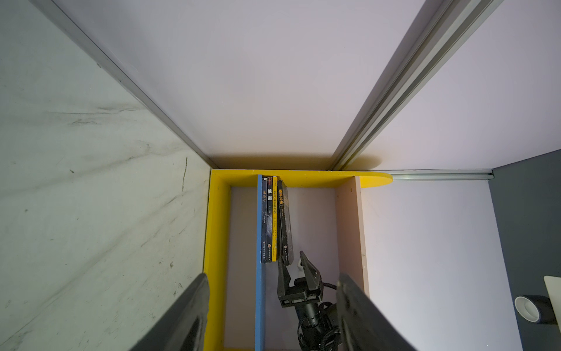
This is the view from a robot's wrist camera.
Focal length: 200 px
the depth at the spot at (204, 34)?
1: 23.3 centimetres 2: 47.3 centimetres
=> 1
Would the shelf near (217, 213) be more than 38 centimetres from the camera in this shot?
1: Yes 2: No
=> 1
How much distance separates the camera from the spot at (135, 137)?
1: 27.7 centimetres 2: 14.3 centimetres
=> 1
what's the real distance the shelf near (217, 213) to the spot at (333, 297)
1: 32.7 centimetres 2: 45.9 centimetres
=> 2
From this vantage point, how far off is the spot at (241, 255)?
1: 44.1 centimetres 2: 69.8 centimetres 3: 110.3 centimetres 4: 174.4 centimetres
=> 2
